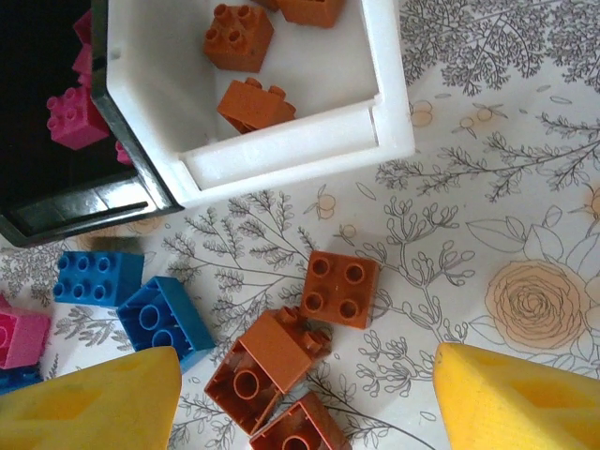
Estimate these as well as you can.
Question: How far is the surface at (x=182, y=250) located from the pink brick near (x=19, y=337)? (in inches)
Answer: Approximately 4.5 in.

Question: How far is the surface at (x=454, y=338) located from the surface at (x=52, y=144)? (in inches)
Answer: Approximately 10.9 in.

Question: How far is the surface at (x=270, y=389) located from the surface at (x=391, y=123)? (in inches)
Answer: Approximately 5.3 in.

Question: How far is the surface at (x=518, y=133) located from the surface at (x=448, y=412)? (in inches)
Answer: Approximately 5.6 in.

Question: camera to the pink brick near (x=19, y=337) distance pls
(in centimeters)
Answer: The depth is 22.2 cm.

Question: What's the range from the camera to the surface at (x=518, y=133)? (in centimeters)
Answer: The surface at (x=518, y=133) sits about 17.5 cm away.

